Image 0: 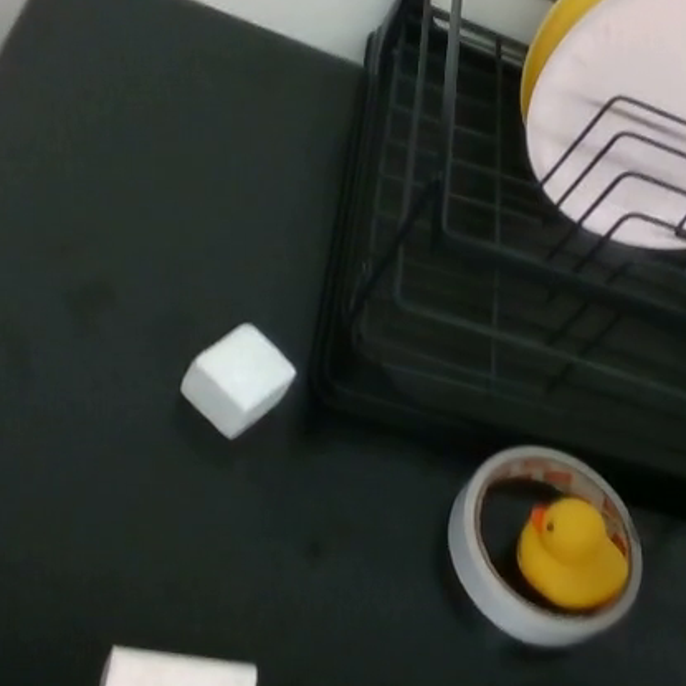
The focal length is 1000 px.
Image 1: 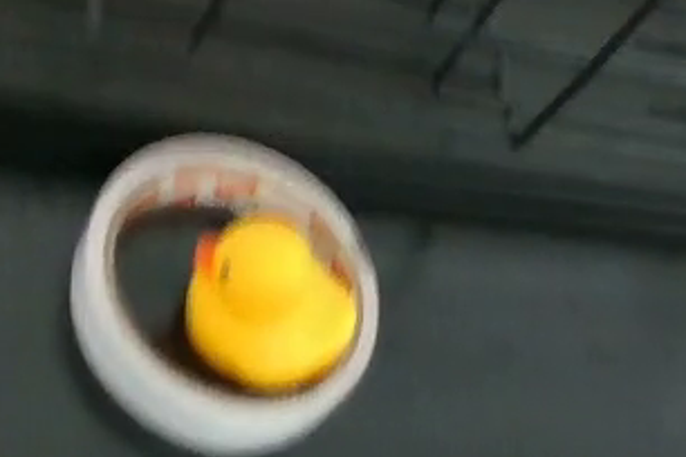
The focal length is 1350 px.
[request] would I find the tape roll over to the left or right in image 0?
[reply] right
